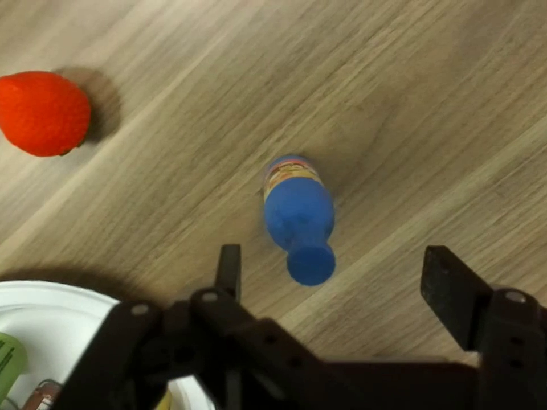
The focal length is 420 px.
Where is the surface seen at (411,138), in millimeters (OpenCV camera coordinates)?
(79, -38, 244)

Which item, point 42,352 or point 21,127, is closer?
point 21,127

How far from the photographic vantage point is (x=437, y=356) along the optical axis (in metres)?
0.294

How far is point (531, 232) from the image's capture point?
266mm

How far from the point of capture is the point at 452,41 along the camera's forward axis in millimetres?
228

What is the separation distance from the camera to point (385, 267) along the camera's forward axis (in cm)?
27.1

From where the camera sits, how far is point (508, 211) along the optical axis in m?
0.261

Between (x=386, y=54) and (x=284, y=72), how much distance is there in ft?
0.182

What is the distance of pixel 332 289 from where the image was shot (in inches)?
10.82

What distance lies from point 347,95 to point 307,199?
0.280ft

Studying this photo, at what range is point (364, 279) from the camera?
27.3cm

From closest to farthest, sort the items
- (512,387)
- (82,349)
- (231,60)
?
(512,387) → (231,60) → (82,349)

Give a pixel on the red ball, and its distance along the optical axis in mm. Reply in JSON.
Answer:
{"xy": [39, 114], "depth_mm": 194}

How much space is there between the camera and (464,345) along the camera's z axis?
0.448ft

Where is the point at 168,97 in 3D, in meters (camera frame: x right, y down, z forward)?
(-0.059, -0.060, 0.233)

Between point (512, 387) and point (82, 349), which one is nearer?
point (512, 387)

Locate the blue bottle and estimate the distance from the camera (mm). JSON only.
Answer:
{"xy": [300, 210], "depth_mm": 173}

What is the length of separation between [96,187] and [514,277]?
270 mm

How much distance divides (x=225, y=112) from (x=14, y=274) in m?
0.174
